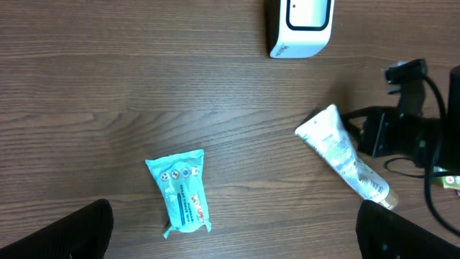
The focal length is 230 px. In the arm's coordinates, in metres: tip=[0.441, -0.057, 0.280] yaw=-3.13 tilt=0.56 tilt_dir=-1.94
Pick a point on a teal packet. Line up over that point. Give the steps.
Teal packet: at (176, 169)
Spot straight below the gripper: (190, 162)
Offset right in the image ≈ -0.021 m
Offset up in the image ≈ -0.011 m
Image right, in the arm's axes = (cos(yaw), sin(yaw)) = (cos(-3.13), sin(-3.13)) = (-1.000, -0.012)
Image up, in the arm's axes = (-sin(yaw), cos(yaw)) = (0.012, -1.000)
Move = offset right * image right + offset up * image up = -0.021 * (-1.000, -0.012) + (-0.011) * (0.012, -1.000) = (0.021, 0.011) m
New position = tip + move = (0.441, -0.057) + (0.021, 0.011) = (0.462, -0.046) m
Length of the move = sqrt(0.021^2 + 0.011^2) = 0.024 m
Lined up before moving (within 0.02 m)? 0.024 >= 0.02, so no
